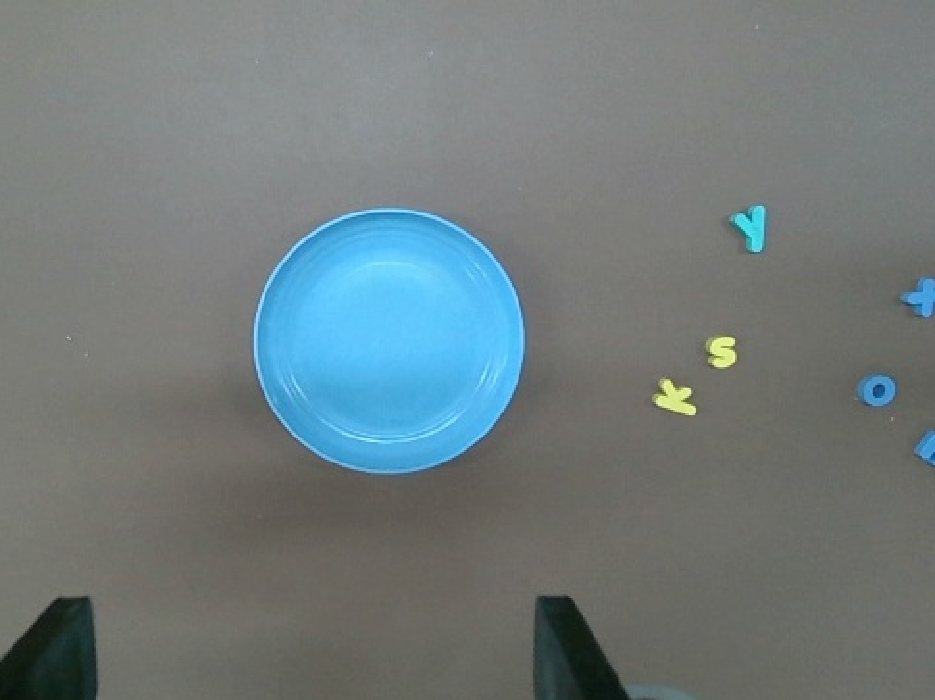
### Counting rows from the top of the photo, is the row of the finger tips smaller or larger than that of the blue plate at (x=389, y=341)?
larger

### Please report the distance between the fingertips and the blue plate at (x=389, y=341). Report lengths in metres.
approx. 0.404 m

